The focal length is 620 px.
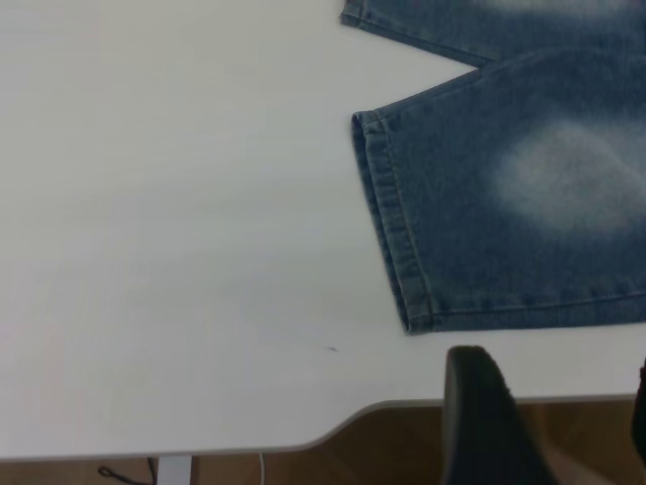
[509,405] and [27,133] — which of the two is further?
[27,133]

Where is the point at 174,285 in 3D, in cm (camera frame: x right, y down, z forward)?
(-10.7, 2.6, 42.8)

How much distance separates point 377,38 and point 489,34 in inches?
3.62

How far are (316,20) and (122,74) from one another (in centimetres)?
16.8

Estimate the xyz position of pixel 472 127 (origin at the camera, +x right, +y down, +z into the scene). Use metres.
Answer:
(0.111, -0.094, 0.482)

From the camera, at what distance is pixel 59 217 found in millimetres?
451

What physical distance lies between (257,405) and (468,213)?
201mm

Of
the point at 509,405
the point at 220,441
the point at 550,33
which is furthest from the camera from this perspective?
the point at 550,33

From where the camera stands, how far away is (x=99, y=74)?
51.4 centimetres

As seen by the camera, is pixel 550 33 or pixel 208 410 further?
pixel 550 33

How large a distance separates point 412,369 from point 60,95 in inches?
13.91

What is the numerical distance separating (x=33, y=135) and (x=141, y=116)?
83mm

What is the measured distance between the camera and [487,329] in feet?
1.369

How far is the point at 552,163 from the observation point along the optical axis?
0.471m

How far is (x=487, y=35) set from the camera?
514 mm

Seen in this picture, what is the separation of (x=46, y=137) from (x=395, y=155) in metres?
0.270

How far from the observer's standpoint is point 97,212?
0.453 metres

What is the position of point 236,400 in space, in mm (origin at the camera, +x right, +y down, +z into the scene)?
(-59, 97, 395)

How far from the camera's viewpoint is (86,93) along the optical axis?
1.656 ft

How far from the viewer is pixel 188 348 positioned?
40.9 cm

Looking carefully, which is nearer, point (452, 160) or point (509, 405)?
point (509, 405)

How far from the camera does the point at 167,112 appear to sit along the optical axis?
496mm

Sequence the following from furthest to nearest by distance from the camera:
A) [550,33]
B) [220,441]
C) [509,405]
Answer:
[550,33]
[220,441]
[509,405]
